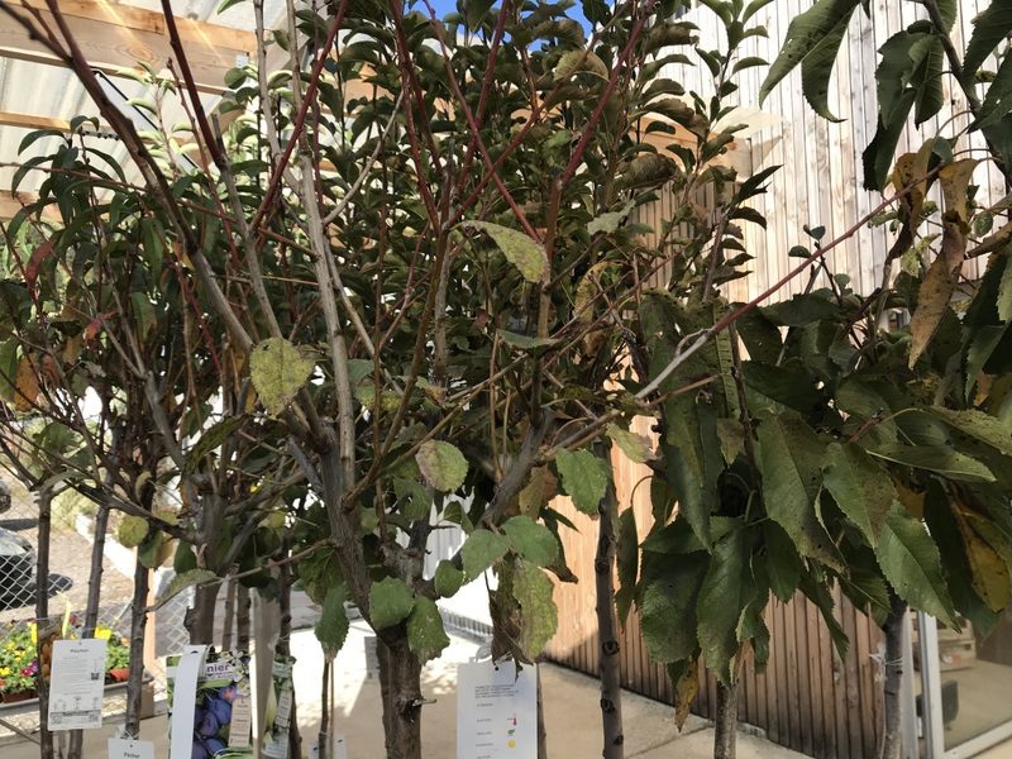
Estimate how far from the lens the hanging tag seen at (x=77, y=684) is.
It's 168 centimeters away.

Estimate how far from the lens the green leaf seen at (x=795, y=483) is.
It's 99 centimeters away.

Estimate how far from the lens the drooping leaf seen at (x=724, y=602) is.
It's 103 centimeters away.

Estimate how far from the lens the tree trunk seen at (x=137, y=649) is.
It's 169 centimeters away.

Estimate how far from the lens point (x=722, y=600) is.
It's 103 centimeters away.

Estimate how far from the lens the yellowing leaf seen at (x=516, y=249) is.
It's 92 centimeters away.

